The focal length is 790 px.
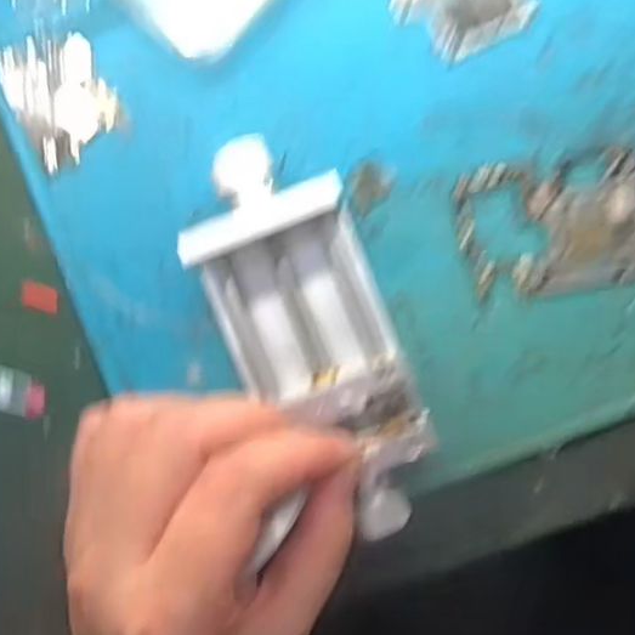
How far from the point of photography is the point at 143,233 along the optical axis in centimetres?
29.8

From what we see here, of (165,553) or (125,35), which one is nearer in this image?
(165,553)

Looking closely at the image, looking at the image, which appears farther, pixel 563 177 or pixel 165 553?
pixel 563 177

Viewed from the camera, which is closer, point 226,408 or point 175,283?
point 226,408

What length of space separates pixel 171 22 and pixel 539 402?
195 mm

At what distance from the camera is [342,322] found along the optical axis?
28.5 cm

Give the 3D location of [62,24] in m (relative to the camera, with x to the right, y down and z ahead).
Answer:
(-0.095, -0.109, 0.295)

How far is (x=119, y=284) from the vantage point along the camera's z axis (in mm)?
298

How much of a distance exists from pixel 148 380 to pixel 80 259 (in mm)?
53

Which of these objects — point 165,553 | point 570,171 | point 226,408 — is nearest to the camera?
point 165,553

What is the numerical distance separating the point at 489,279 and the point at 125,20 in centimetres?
16.5

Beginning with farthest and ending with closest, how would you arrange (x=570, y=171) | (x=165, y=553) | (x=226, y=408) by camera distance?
(x=570, y=171) > (x=226, y=408) > (x=165, y=553)

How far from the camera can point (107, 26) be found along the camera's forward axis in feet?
0.962

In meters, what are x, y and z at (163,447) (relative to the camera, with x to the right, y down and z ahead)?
(-0.044, 0.037, 0.224)

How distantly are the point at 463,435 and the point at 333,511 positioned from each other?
71 mm

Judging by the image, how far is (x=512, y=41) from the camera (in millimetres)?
292

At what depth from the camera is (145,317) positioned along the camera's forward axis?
0.980 feet

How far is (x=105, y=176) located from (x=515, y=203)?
15.4cm

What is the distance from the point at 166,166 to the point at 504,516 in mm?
182

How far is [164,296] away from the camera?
0.298 meters

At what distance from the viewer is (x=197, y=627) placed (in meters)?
0.211

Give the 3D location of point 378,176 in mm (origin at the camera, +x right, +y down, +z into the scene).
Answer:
(22, -52, 291)

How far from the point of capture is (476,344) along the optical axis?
293mm
